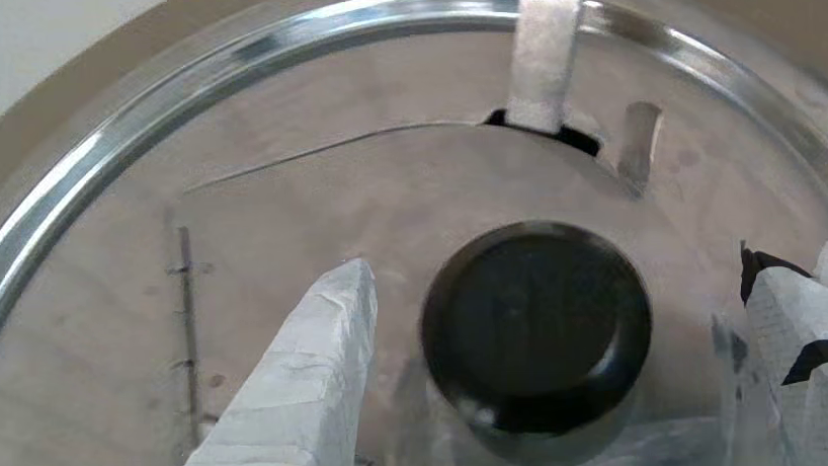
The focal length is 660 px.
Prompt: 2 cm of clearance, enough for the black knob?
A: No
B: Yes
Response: A

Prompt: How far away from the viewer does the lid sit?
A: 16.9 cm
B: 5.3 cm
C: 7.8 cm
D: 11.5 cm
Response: A

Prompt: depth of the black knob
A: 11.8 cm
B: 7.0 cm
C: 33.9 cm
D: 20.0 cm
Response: A

